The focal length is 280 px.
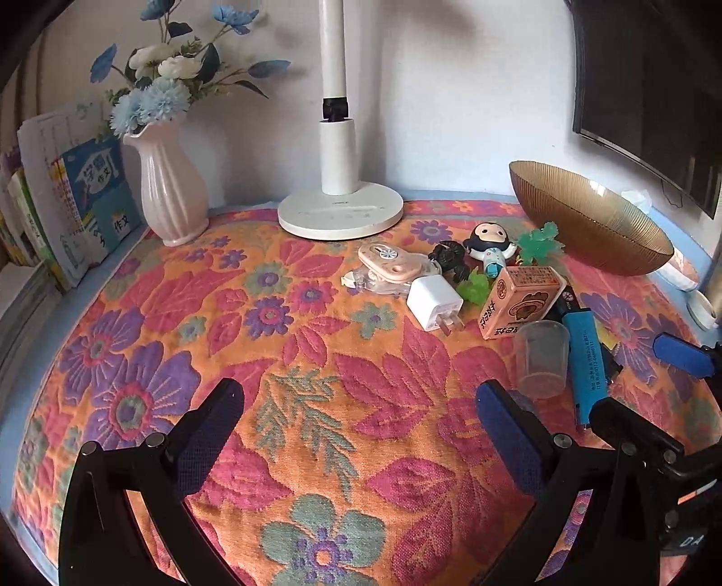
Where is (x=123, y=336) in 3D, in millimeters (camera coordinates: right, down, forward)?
(-210, 32, 182)

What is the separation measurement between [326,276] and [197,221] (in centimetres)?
21.7

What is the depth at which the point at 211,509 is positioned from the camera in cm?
9.7

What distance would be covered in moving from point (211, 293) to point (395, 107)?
36.0 cm

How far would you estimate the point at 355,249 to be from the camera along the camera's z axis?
27.2 cm

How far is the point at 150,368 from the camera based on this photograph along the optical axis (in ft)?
0.53

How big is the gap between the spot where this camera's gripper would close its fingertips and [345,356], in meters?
0.04

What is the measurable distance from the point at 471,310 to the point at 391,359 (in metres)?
0.08

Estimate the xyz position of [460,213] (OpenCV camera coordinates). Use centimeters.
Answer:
(13.5, -11.5, 33.2)

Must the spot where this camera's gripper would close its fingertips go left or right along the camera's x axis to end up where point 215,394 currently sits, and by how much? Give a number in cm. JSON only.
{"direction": "left", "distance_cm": 5.2}

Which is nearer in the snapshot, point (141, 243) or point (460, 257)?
point (460, 257)

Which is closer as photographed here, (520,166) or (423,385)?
(423,385)

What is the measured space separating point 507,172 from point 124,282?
0.61 metres

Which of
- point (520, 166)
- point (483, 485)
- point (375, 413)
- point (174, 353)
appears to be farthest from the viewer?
point (520, 166)

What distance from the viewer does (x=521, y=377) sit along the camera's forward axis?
0.14 metres

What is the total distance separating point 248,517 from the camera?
9.7 cm

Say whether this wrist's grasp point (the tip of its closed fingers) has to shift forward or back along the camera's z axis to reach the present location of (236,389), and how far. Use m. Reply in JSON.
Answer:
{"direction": "back", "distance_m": 0.032}

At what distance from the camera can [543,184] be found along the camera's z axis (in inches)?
13.75

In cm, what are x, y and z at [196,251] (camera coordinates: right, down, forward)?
(-18.7, -5.8, 28.0)

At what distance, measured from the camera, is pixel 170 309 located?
21.0 centimetres

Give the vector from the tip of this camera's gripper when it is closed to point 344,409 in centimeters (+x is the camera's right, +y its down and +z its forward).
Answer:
(-0.7, 2.5, 1.7)

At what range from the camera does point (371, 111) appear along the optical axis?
0.34 m

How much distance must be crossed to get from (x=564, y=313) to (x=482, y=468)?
0.13 metres

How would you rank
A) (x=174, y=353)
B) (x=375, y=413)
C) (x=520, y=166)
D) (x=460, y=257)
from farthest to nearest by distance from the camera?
(x=520, y=166), (x=460, y=257), (x=174, y=353), (x=375, y=413)

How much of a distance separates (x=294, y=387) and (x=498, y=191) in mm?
472

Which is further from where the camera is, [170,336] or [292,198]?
[292,198]

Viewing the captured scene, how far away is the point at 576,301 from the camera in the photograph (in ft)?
0.57
